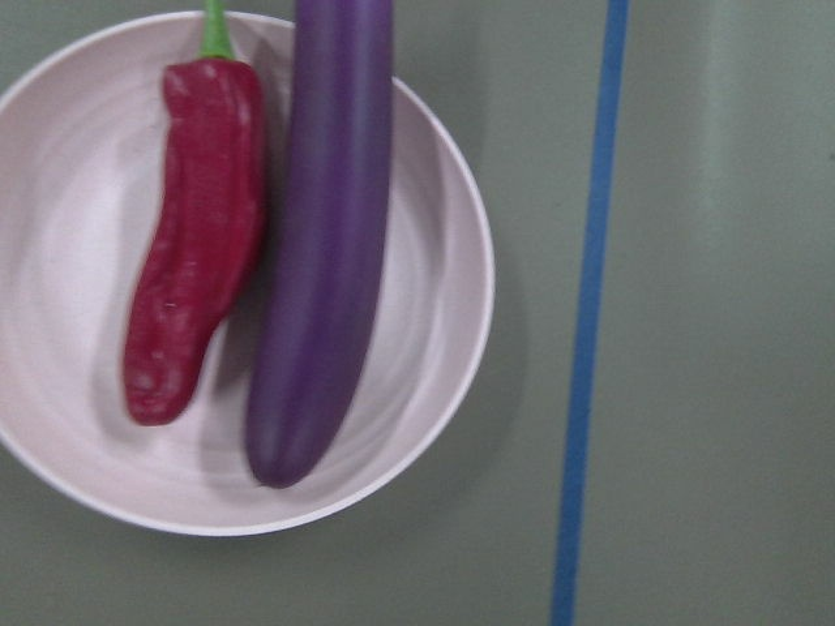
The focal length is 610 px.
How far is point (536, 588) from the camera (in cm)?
24.9
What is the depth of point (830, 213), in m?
0.296
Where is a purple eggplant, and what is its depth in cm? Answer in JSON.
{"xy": [320, 312], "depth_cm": 20.8}
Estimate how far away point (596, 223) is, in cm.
27.8
